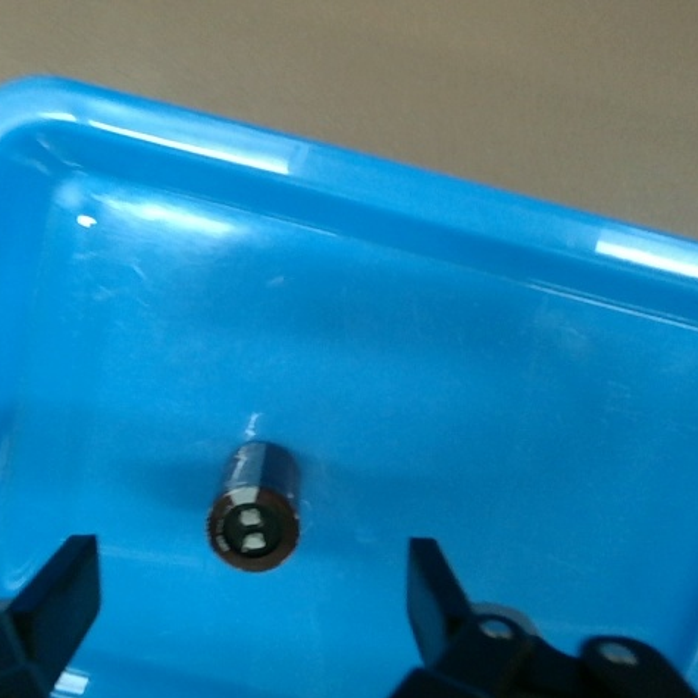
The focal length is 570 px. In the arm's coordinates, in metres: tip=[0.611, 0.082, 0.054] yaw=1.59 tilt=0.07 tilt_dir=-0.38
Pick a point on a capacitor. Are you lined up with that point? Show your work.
Capacitor: at (252, 517)
Where the gripper would land: (257, 547)
Offset right in the image ≈ -0.002 m
Offset up in the image ≈ 0.010 m
Image right, in the arm's axes = (cos(yaw), sin(yaw)) = (cos(1.59), sin(1.59)) = (-0.019, 1.000)
Image up, in the arm's axes = (-sin(yaw), cos(yaw)) = (-1.000, -0.019)
Move = offset right · image right + offset up · image up = -0.002 · (-0.019, 1.000) + 0.010 · (-1.000, -0.019) = (-0.010, -0.002) m
New position = tip + move = (0.611, 0.082) + (-0.010, -0.002) = (0.601, 0.080) m
Distance to move = √((-0.010)² + (-0.002)²) = 0.010 m
Lined up (within 0.02 m)? 0.010 < 0.02, so yes
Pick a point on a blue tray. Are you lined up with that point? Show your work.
Blue tray: at (500, 375)
Where the gripper would land: (257, 547)
Offset right in the image ≈ 0.087 m
Offset up in the image ≈ 0.047 m
Image right, in the arm's axes = (cos(yaw), sin(yaw)) = (cos(1.59), sin(1.59)) = (-0.019, 1.000)
Image up, in the arm's axes = (-sin(yaw), cos(yaw)) = (-1.000, -0.019)
Move = offset right · image right + offset up · image up = 0.087 · (-0.019, 1.000) + 0.047 · (-1.000, -0.019) = (-0.049, 0.086) m
New position = tip + move = (0.611, 0.082) + (-0.049, 0.086) = (0.562, 0.168) m
Distance to move = √((-0.049)² + 0.086²) = 0.099 m
Lined up (within 0.02 m)? 0.099 ≥ 0.02, so no
